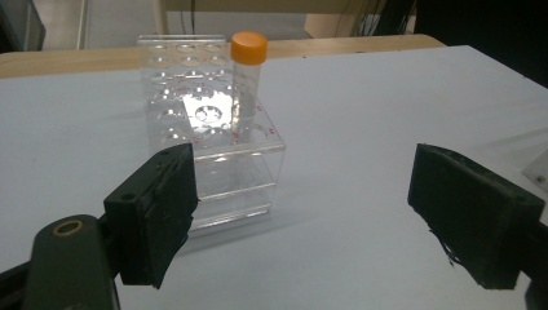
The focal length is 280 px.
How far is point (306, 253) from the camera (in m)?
0.202
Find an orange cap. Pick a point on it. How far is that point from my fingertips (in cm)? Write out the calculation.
Where the fingertips would meet: at (298, 159), depth ≈ 11.2 cm
Orange cap: at (250, 41), depth ≈ 15.7 cm
Ahead = object depth − fingertip depth = 15.7 − 11.2 = 4.5 cm
Right of the fingertips ≈ -2.3 cm
Down from the fingertips ≈ -6.5 cm
Total distance = √(ahead² + right² + down²) = √(4.5² + (-2.3)² + (-6.5)²) = 8.2 cm
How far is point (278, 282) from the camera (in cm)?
18.5
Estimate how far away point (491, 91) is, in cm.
44.1
